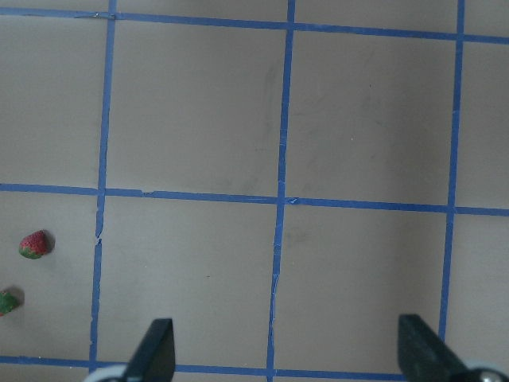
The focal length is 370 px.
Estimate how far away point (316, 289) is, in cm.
50.8
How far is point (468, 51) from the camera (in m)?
0.51
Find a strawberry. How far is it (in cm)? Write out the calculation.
Pixel: (33, 246)
Endpoints: (28, 235), (39, 257)
Apparent size = sqrt((39 - 28)^2 + (257 - 235)^2) = 25 px
True size: about 3.1 cm
Depth = focal length * true size / apparent size = 370 * 3.1 / 25 = 45.9 cm
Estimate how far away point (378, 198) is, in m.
0.51
